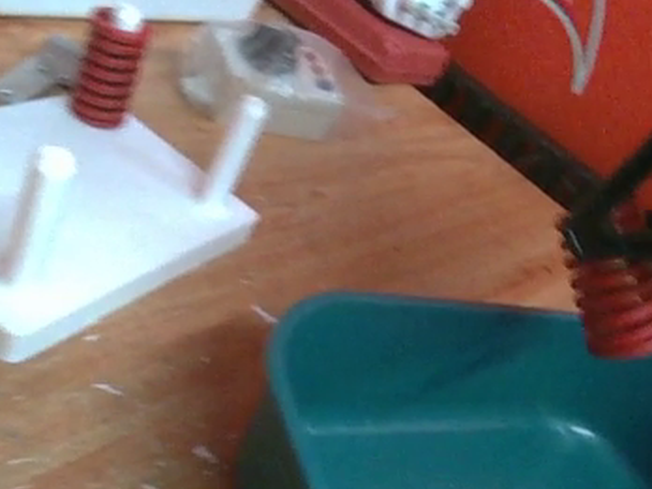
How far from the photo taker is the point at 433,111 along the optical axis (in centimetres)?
68.0

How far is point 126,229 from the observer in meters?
0.323

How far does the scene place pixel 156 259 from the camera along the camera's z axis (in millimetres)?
318

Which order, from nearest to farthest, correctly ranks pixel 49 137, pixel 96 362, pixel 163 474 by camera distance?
pixel 163 474, pixel 96 362, pixel 49 137

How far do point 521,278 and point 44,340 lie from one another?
1.088 feet

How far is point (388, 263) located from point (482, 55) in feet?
1.311

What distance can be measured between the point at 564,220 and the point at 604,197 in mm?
15

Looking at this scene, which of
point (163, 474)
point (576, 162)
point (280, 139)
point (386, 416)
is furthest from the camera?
point (576, 162)

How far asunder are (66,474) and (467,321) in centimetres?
16.6

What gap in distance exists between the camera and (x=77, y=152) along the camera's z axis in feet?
1.156

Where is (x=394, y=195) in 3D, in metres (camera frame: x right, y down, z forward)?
(0.046, -0.032, 0.506)

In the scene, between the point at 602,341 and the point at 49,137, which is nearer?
the point at 602,341

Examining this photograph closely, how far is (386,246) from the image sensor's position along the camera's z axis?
45.0cm

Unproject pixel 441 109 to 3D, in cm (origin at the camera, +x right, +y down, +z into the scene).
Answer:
(11.6, -13.5, 75.6)

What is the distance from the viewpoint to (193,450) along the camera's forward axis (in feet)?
0.869

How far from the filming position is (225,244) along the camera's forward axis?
1.197ft

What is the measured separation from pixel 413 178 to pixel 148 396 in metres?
0.317

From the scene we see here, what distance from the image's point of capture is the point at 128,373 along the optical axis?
279mm

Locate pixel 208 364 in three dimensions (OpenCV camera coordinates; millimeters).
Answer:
(-49, 50, 304)

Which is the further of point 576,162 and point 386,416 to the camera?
point 576,162

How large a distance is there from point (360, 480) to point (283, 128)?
27.4 centimetres

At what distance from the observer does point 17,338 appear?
0.253 m

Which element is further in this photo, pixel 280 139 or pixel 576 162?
pixel 576 162
